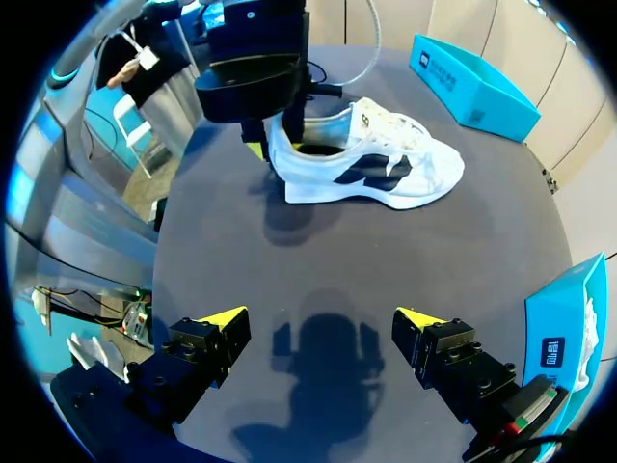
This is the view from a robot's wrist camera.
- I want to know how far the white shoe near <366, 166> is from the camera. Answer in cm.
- 22.1 cm.
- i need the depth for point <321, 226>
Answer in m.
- Close to 0.274 m.
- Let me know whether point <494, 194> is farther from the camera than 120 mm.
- yes
